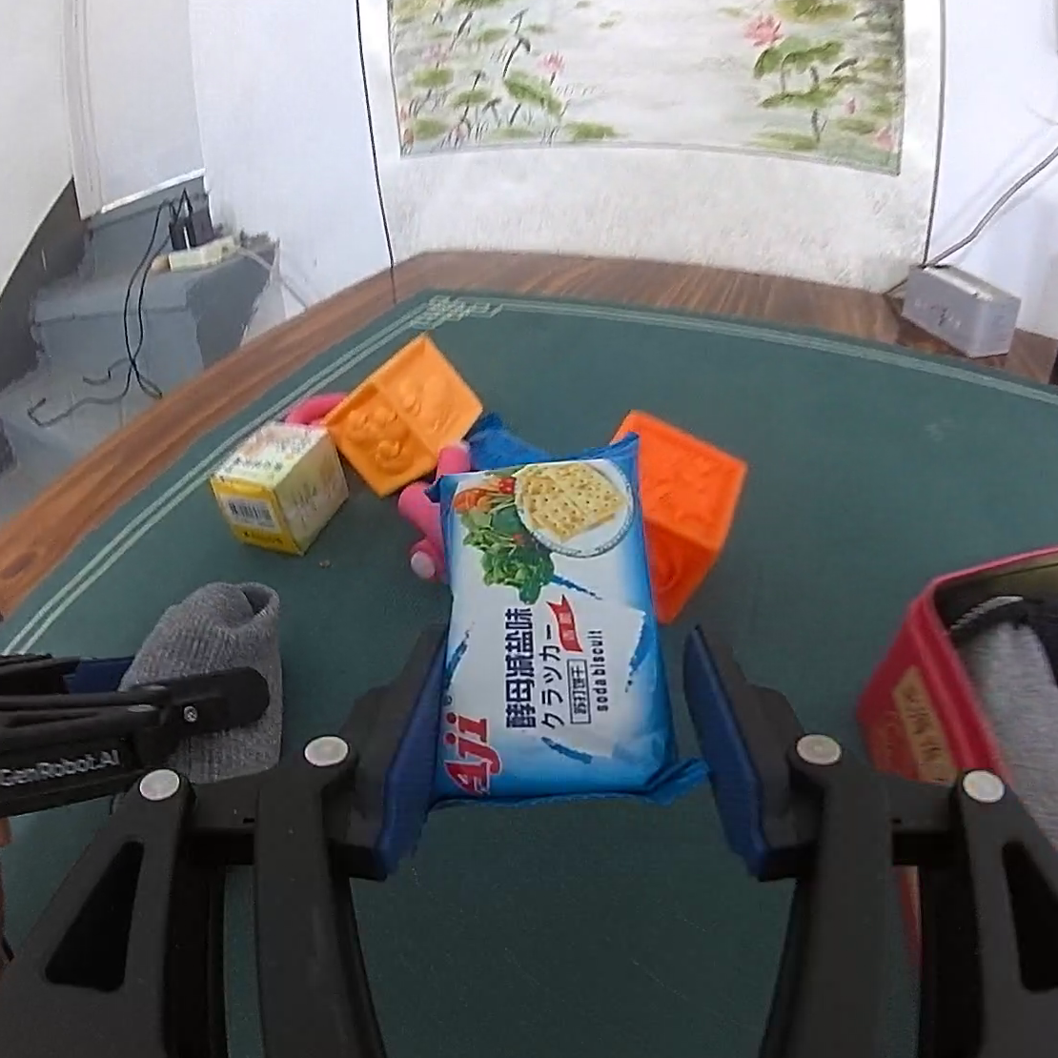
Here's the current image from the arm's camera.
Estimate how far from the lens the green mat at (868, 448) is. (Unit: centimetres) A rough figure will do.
33 cm
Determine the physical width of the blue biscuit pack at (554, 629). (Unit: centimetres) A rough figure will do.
4 cm
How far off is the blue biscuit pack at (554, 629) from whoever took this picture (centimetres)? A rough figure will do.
10 cm
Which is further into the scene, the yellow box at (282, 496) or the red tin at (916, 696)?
the yellow box
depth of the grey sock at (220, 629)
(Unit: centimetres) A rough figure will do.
18 cm
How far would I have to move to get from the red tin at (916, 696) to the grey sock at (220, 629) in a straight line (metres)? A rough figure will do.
0.23 m
